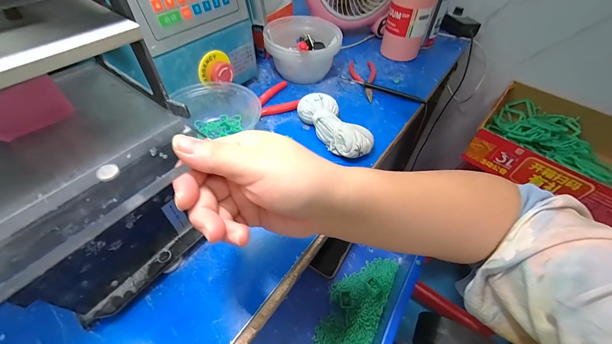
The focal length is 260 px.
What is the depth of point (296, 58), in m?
0.449
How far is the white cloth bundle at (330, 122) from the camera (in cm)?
38.4
